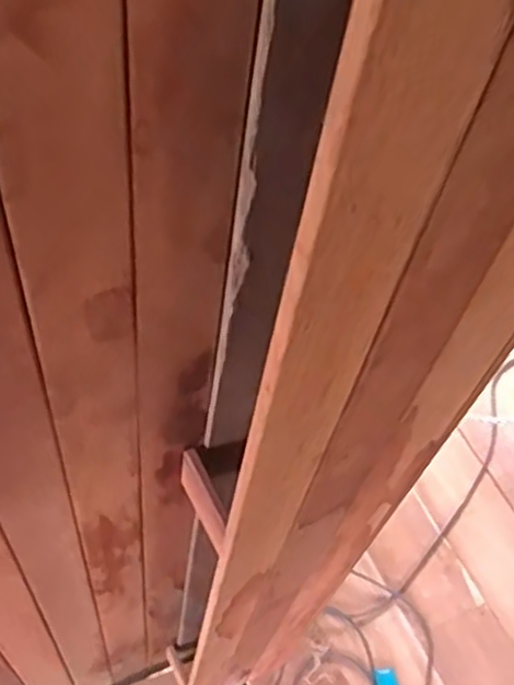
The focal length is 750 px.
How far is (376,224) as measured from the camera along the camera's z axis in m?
0.340

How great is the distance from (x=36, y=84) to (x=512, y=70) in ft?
0.628

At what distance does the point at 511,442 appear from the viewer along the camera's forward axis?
1.721m

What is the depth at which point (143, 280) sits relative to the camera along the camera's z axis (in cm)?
47.1

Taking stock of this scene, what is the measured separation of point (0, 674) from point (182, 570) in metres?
0.298

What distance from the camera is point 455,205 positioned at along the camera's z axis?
1.196 ft

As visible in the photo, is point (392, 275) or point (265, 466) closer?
point (392, 275)

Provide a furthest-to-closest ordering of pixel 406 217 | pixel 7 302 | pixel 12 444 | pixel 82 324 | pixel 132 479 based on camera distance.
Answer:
pixel 132 479 > pixel 12 444 > pixel 82 324 > pixel 7 302 > pixel 406 217

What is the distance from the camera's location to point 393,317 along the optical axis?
0.424m

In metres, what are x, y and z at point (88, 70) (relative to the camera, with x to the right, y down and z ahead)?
(-0.075, -0.115, 0.348)

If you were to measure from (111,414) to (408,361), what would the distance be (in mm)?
231

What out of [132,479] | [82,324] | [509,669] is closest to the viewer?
[82,324]

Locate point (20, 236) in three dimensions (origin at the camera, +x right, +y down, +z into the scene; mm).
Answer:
(-124, -53, 400)

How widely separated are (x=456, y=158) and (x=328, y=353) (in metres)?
0.125

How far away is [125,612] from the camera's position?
0.995 meters

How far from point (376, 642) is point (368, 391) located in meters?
1.131

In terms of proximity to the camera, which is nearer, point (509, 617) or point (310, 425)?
point (310, 425)

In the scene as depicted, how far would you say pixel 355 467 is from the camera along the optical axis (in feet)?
1.977

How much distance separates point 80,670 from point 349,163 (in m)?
1.076

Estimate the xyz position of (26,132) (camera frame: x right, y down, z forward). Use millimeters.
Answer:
(-106, -93, 357)

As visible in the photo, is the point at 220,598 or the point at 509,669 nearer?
the point at 220,598

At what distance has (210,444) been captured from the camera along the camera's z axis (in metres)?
0.682

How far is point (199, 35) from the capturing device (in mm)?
359
